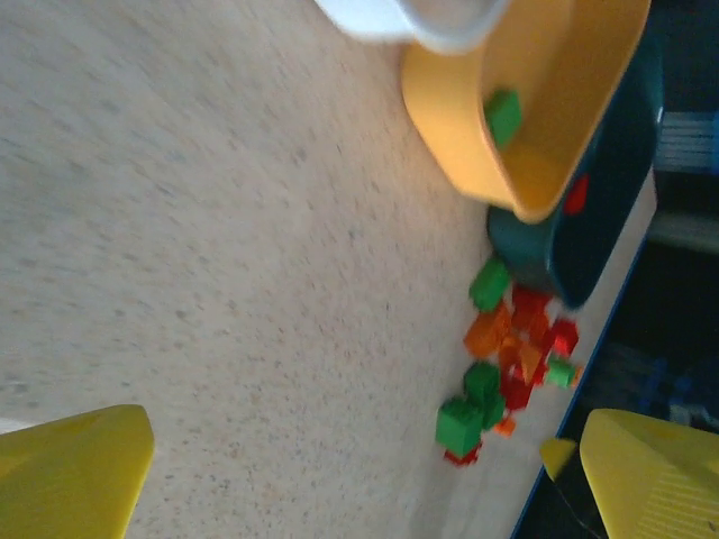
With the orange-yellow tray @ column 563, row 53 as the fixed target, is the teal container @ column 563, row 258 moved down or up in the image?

Up.

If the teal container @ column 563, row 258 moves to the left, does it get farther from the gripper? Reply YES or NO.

NO.

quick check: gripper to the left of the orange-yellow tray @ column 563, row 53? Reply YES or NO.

YES.

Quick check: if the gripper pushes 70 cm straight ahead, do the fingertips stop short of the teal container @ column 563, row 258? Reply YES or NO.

NO.

